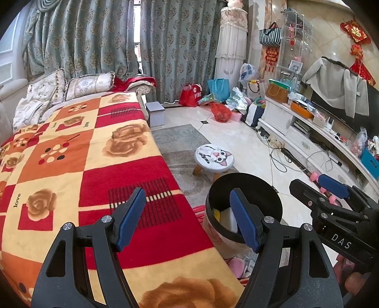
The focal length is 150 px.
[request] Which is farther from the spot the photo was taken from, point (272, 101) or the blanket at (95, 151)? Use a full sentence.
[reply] Ranking point (272, 101) and the blanket at (95, 151) by depth, the farther comes out as point (272, 101).
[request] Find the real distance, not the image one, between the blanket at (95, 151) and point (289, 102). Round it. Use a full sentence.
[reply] In the real scene, the blanket at (95, 151) and point (289, 102) are separated by 172 cm, point to point.
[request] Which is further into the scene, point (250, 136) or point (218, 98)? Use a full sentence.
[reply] Of the pair point (250, 136) and point (218, 98), the one farther out is point (218, 98).
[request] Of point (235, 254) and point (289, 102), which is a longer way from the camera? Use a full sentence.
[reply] In terms of distance to the camera, between point (235, 254) and point (289, 102) the larger belongs to point (289, 102).
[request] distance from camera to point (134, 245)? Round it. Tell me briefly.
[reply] Along the camera's viewing axis, point (134, 245) is 21 cm out.
